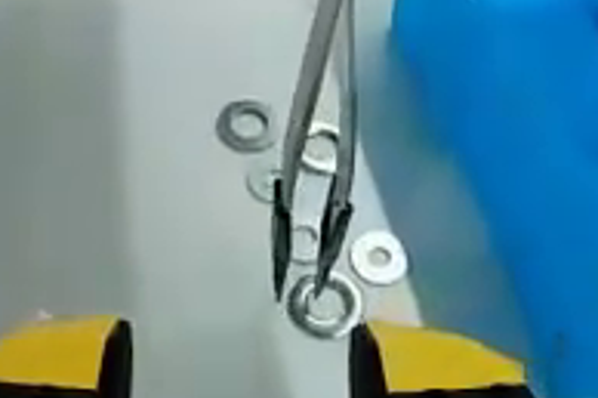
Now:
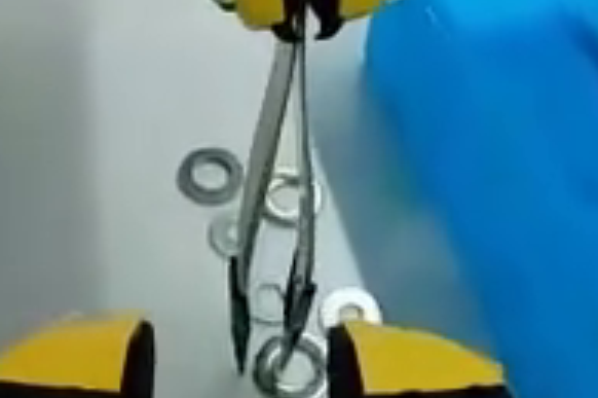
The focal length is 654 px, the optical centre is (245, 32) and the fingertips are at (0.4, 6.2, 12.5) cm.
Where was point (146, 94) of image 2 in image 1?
[177, 58]
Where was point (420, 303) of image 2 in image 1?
[443, 248]
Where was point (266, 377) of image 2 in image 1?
[299, 311]
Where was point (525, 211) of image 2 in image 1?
[542, 160]
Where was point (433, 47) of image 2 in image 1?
[456, 14]
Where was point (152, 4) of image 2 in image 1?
out of view
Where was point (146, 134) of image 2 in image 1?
[177, 96]
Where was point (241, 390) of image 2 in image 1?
[278, 319]
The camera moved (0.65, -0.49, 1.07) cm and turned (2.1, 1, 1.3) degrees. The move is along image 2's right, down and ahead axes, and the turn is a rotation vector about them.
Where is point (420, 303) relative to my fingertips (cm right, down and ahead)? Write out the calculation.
In image 1: (443, 248)
Lens distortion: too large to triangulate
Estimated depth ~ 15.7 cm
Right of the camera ~ 4.6 cm
Down from the camera ~ 7.1 cm
Offset = (right, down, depth) - fingertips = (4.6, 7.1, 15.7) - (0.4, 6.2, 12.5) = (4.2, 0.9, 3.2) cm
If I closed now, would that point be between the fingertips? no
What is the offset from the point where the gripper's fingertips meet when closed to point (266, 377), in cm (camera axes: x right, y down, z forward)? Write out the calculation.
In image 1: (299, 311)
Lens distortion: too large to triangulate
Estimated depth ~ 14.0 cm
Right of the camera ~ 0.5 cm
Down from the camera ~ 8.2 cm
Offset = (right, down, depth) - fingertips = (0.5, 8.2, 14.0) - (0.4, 6.2, 12.5) = (0.1, 2.0, 1.5) cm
If I closed now, would that point be between the fingertips? no
